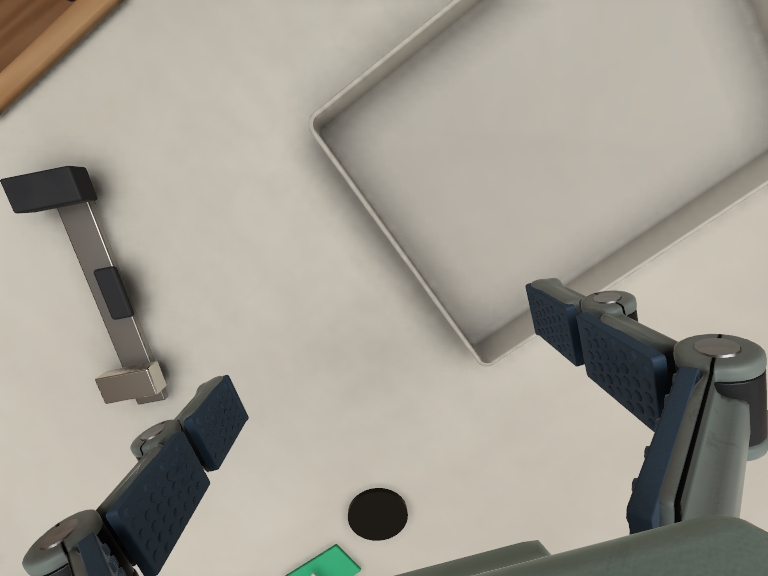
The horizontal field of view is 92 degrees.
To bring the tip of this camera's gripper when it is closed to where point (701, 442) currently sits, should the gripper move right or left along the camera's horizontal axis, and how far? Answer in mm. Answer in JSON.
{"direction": "right", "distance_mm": 61}

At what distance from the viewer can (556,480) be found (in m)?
0.432

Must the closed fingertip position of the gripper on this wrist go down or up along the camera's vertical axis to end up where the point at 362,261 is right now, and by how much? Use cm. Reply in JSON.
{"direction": "up", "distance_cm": 5.5}

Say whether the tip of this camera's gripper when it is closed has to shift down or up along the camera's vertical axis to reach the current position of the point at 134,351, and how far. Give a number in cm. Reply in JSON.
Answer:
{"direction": "down", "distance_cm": 3.3}

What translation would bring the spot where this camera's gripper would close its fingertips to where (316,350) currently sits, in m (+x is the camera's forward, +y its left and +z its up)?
(0.212, 0.068, -0.034)

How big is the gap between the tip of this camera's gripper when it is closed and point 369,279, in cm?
19.9

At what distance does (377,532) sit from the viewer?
0.434m

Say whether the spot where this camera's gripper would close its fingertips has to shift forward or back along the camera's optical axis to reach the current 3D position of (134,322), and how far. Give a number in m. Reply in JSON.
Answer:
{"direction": "forward", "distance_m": 0.189}

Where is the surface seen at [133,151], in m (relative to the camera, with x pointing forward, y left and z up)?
(0.325, 0.220, 0.120)

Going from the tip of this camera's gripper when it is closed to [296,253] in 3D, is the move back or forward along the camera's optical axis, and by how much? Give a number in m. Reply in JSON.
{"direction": "forward", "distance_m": 0.185}

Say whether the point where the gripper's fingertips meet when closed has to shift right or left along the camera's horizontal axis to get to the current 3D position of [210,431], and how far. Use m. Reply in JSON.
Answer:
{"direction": "left", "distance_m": 0.067}

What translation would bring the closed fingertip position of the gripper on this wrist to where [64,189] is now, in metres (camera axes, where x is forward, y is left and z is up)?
(0.131, 0.257, 0.110)

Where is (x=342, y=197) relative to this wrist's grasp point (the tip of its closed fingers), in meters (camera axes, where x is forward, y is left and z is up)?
(0.174, 0.037, 0.114)

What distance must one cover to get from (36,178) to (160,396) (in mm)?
220

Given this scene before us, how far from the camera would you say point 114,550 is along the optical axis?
3.91 inches

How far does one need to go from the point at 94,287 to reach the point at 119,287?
4.0 centimetres

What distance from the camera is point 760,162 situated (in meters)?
0.329

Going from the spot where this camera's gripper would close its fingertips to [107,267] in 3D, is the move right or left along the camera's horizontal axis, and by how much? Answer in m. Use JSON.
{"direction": "left", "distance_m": 0.242}

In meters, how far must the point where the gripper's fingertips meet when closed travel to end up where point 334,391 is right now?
0.244
